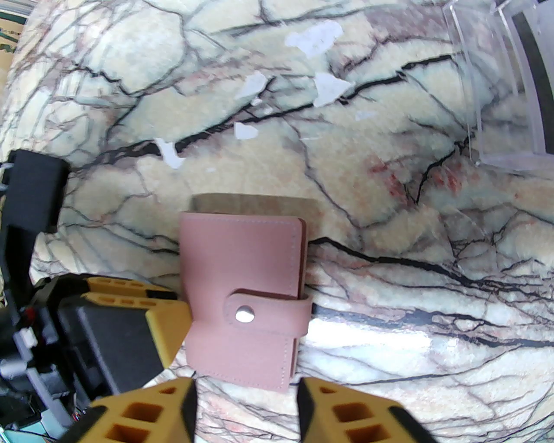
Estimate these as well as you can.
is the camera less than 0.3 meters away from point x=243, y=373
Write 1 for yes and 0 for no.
1
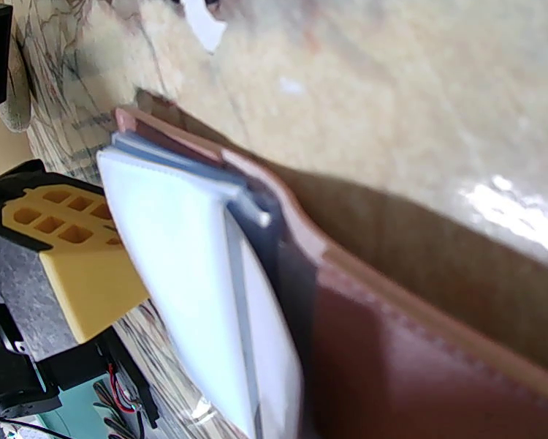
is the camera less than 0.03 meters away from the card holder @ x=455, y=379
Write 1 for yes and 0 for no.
0
